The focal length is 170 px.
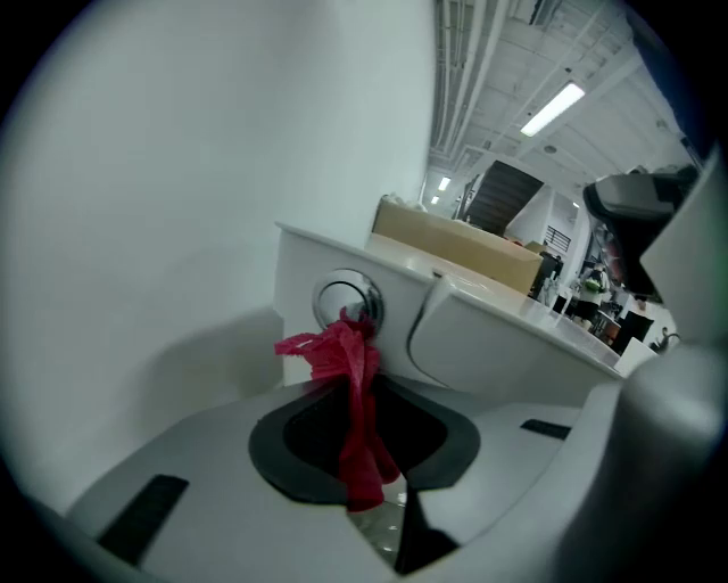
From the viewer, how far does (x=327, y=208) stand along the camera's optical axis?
33.7 centimetres

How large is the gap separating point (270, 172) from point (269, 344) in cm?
28.5

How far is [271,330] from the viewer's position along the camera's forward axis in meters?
0.296

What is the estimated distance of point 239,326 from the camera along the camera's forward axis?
22.0 centimetres

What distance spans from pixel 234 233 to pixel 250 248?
33mm

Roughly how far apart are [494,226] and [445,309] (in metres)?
4.611

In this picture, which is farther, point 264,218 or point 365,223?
point 365,223

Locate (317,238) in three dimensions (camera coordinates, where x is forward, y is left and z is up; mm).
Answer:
(105, 26, 35)

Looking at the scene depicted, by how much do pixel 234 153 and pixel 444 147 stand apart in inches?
145.30

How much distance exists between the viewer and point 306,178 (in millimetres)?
242

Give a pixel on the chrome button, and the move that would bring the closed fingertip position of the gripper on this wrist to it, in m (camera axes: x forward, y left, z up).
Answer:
(348, 298), offset (0.005, 0.015, 0.050)

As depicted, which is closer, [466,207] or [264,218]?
[264,218]

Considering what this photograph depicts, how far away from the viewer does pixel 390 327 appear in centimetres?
11.2

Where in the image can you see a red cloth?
(344, 363)

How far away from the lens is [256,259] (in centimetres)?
21.5

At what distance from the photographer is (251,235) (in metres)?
0.193

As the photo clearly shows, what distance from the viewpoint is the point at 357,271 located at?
110mm

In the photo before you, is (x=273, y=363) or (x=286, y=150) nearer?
(x=286, y=150)

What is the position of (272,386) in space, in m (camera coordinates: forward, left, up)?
(0.353, 0.205, -0.220)
